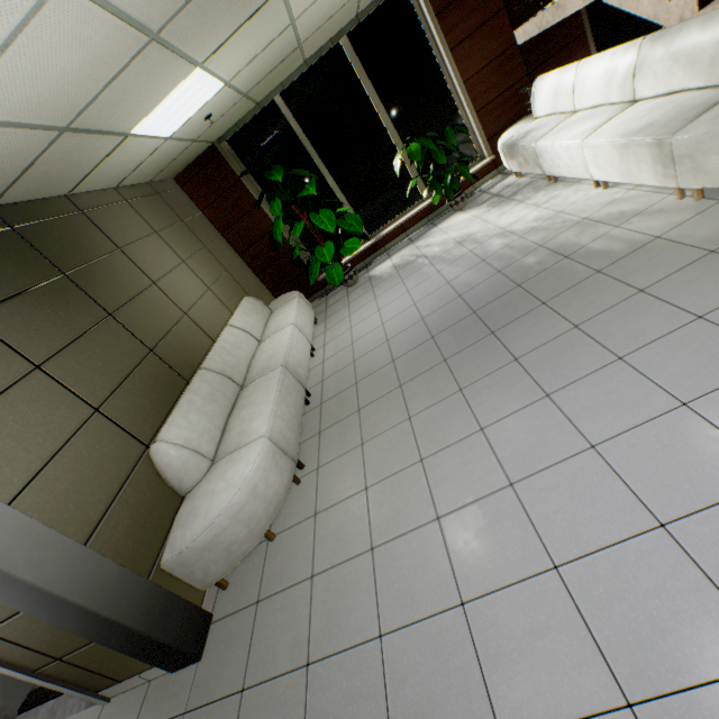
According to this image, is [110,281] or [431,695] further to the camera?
[110,281]

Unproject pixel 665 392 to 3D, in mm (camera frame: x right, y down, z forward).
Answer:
(1728, 187, 2029)

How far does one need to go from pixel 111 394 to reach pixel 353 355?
263cm

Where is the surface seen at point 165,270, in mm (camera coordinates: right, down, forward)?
(-2567, -1183, 4762)

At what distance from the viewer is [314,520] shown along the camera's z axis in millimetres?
2906

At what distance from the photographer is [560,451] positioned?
214 cm

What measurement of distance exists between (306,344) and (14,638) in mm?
3833

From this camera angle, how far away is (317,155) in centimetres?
655

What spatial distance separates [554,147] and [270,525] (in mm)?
5289

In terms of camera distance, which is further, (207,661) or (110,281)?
(110,281)

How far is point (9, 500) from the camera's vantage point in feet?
6.98

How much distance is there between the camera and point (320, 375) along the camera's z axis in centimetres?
482

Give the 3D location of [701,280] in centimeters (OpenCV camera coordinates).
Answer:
(232, -54, 244)

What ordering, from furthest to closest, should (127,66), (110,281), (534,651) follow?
(110,281) → (127,66) → (534,651)

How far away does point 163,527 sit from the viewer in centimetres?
285

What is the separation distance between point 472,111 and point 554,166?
98.3 inches

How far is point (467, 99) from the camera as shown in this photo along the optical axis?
6152 mm

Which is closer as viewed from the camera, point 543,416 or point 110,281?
point 543,416

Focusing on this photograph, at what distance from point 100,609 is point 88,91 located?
11.5 feet

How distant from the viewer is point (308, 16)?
4.21 meters

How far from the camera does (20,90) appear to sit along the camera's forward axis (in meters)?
2.13

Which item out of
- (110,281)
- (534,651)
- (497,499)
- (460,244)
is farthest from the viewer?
(460,244)

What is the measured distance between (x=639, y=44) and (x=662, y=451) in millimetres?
4125
